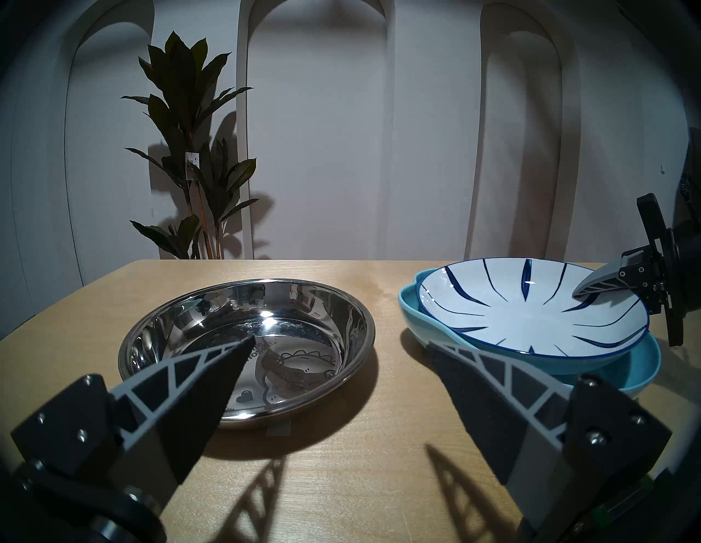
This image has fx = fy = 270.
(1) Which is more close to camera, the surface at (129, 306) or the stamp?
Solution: Not found
